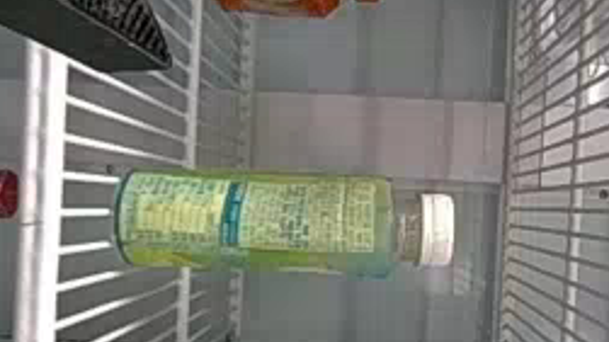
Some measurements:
Need the green bottle located at (328, 224)'s length. I need it in centimetres. Roughly is fine. Number only.
Answer: 18
Set the gripper width for the green bottle located at (328, 224): how wide is it? I need it in centimetres. Roughly is fine. Number only.
Answer: 5
Based on this photo, what's the distance between the white cap located at (437, 204) and the green bottle located at (328, 224)? I need it in centimetres. Roughly is fine. Number only.
Answer: 6
